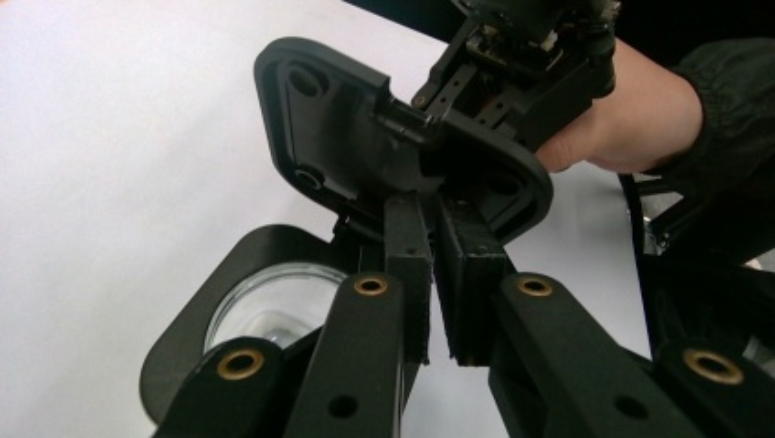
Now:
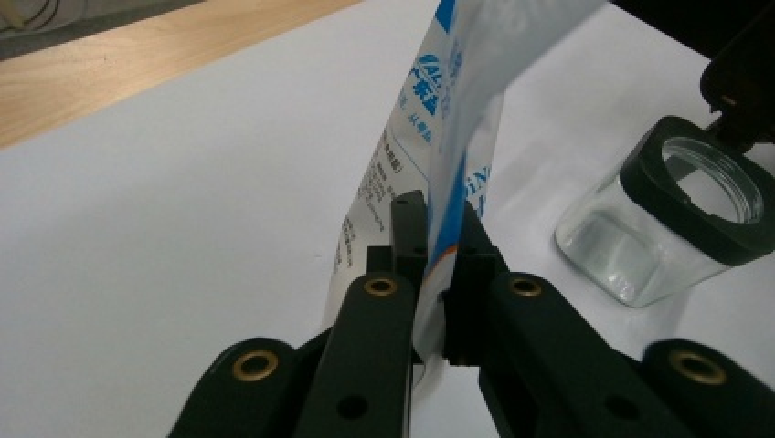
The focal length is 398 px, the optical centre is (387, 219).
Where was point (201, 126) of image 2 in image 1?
out of view
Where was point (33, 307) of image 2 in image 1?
out of view
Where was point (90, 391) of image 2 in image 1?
out of view
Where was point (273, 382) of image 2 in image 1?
on the gripper
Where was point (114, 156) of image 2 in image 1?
out of view
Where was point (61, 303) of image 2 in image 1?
out of view
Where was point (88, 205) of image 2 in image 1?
out of view
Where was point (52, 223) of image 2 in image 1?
out of view
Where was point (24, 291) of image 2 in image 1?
out of view
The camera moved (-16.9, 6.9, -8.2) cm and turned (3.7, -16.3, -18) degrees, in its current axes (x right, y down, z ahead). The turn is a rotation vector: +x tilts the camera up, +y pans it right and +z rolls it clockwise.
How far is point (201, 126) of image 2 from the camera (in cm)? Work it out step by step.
In image 1: out of view, so can't triangulate
Estimated depth ~ 25.0 cm
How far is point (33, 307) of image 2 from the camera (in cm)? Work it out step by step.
In image 1: out of view, so can't triangulate
Estimated depth ~ 17.5 cm
